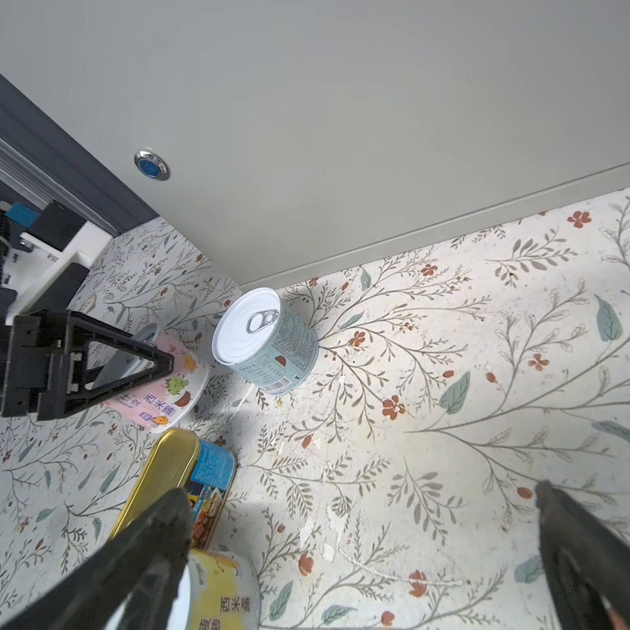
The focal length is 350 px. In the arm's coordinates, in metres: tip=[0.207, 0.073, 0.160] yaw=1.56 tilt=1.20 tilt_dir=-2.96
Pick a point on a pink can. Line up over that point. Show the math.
Pink can: pixel (165, 393)
Where the gripper would land: (480, 564)
Gap right in the picture ≈ -0.230 m
Gap up in the picture ≈ 0.122 m
Picture right, in the arm's axes = (cos(yaw), sin(yaw)) = (cos(1.56), sin(1.56)) = (0.011, 1.000)
Picture up, in the arm's axes = (-sin(yaw), cos(yaw)) = (-1.000, 0.011)
Move = gap right × picture right + gap up × picture up = -0.230 × (0.011, 1.000) + 0.122 × (-1.000, 0.011) = (-0.125, -0.229) m
Goal = tip + move = (0.207, 0.073) + (-0.125, -0.229) = (0.082, -0.156) m
Distance to move = √((-0.125)² + (-0.229)²) = 0.261 m
Already lined up (within 0.02 m)? 0.261 ≥ 0.02, so no
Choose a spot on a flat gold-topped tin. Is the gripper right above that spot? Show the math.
Flat gold-topped tin: pixel (165, 474)
Where the gripper would land: (480, 564)
Gap right in the picture ≈ -0.227 m
Gap up in the picture ≈ 0.064 m
Picture right, in the arm's axes = (cos(yaw), sin(yaw)) = (cos(1.56), sin(1.56)) = (0.011, 1.000)
Picture up, in the arm's axes = (-sin(yaw), cos(yaw)) = (-1.000, 0.011)
Move = gap right × picture right + gap up × picture up = -0.227 × (0.011, 1.000) + 0.064 × (-1.000, 0.011) = (-0.066, -0.226) m
Goal = tip + move = (0.207, 0.073) + (-0.066, -0.226) = (0.141, -0.153) m
Distance to move = √((-0.066)² + (-0.226)²) = 0.235 m
Lined up (within 0.02 m)? 0.235 ≥ 0.02, so no
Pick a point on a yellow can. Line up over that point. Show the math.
Yellow can: pixel (219, 594)
Where the gripper would land: (480, 564)
Gap right in the picture ≈ -0.157 m
Gap up in the picture ≈ -0.009 m
Picture right, in the arm's axes = (cos(yaw), sin(yaw)) = (cos(1.56), sin(1.56)) = (0.011, 1.000)
Picture up, in the arm's axes = (-sin(yaw), cos(yaw)) = (-1.000, 0.011)
Move = gap right × picture right + gap up × picture up = -0.157 × (0.011, 1.000) + (-0.009) × (-1.000, 0.011) = (0.007, -0.157) m
Goal = tip + move = (0.207, 0.073) + (0.007, -0.157) = (0.214, -0.084) m
Distance to move = √(0.007² + (-0.157)²) = 0.157 m
Already lined up (within 0.02 m)? 0.157 ≥ 0.02, so no
